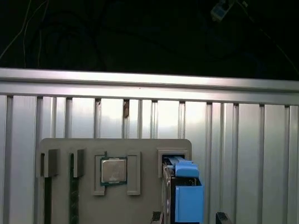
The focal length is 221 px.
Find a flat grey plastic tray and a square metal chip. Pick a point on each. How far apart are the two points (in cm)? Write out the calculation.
Flat grey plastic tray: pixel (147, 150), depth ≈ 30.7 cm
Square metal chip: pixel (112, 170), depth ≈ 29.5 cm
Gap in the image plane ≈ 5.2 cm
Depth gap = 30.7 − 29.5 = 1.2 cm
Total distance = √(gap in the image plane² + depth gap²) = √(5.2² + 1.2²) = 5.3 cm
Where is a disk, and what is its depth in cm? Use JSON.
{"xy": [186, 197], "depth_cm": 15.7}
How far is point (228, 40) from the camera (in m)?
1.14
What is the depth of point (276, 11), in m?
1.16
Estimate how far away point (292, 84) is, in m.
0.33
